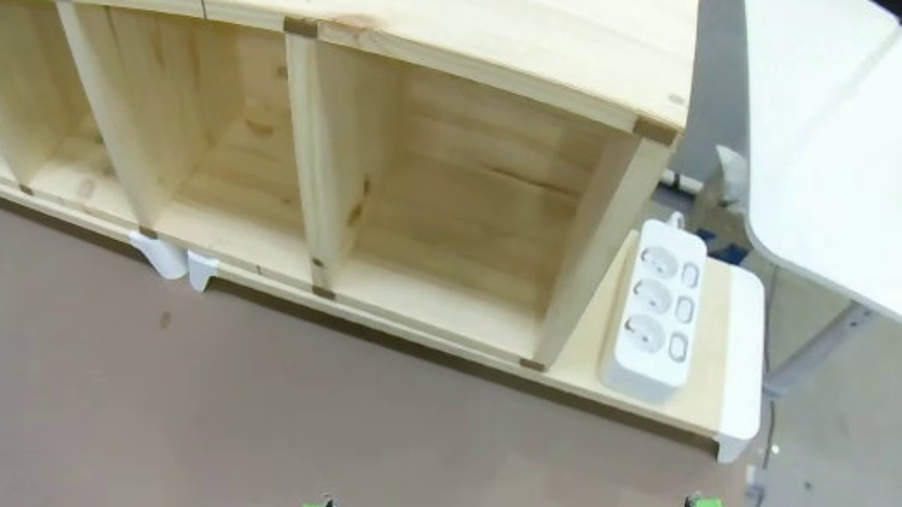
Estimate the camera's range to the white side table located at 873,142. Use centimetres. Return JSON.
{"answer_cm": 96.7}
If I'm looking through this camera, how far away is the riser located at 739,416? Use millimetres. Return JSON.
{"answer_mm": 549}
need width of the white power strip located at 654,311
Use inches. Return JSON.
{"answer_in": 2.7}
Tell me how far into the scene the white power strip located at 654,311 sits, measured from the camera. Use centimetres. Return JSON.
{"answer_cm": 54.2}
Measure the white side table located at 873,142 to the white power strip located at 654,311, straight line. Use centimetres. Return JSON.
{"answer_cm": 78.3}
